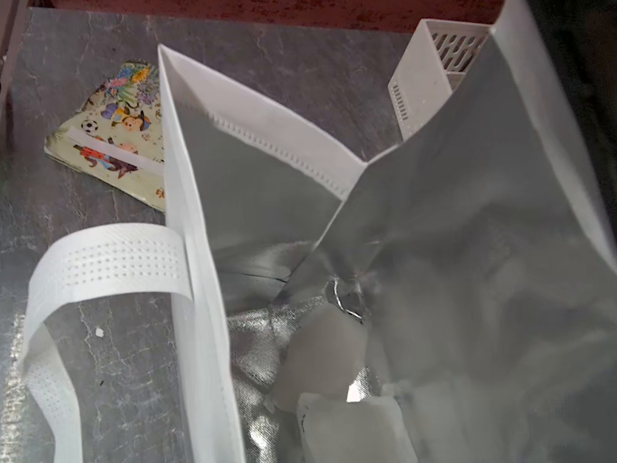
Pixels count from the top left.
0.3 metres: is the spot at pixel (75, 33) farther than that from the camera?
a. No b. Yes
b.
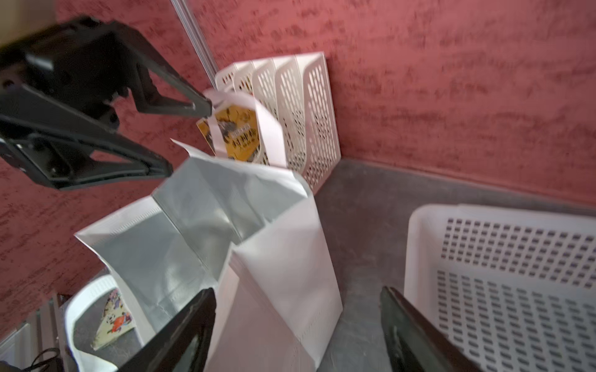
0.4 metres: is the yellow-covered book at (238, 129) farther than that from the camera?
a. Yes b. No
a.
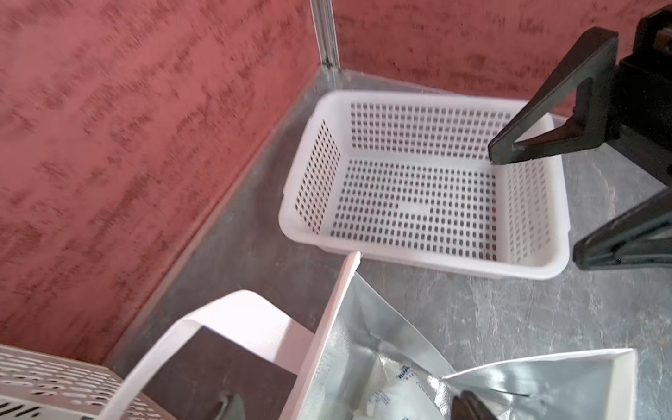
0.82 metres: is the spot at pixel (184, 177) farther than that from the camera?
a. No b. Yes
a.
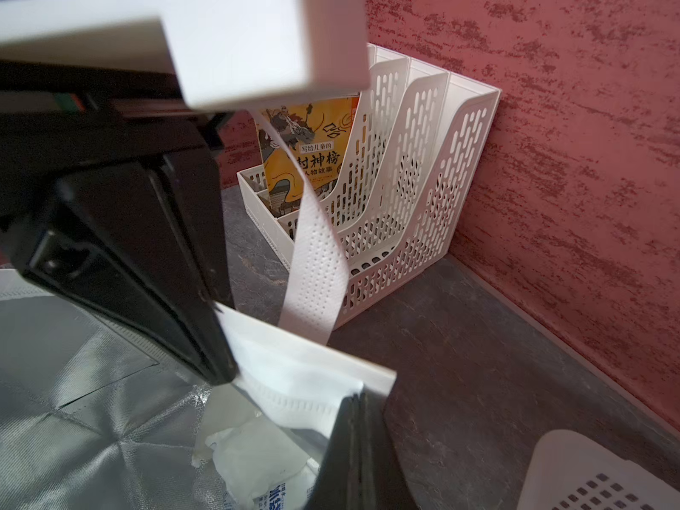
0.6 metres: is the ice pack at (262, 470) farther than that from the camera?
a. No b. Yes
a.
